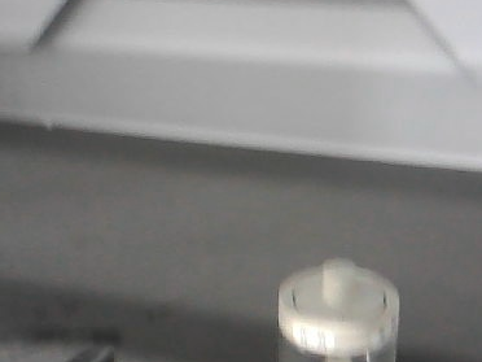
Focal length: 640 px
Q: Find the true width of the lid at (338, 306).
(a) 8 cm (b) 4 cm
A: (a)
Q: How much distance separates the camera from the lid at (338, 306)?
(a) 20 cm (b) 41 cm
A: (b)
